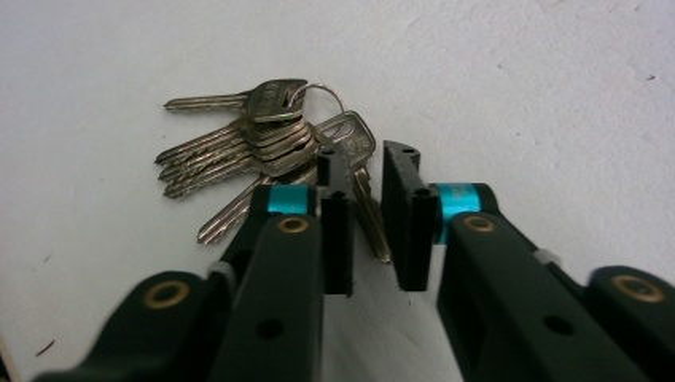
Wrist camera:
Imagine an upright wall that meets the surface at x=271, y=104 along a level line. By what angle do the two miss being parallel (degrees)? 81
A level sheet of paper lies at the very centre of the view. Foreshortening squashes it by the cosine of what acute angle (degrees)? 19
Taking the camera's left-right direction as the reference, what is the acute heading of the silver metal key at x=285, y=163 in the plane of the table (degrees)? 12
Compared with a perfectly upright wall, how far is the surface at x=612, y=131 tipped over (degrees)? 90
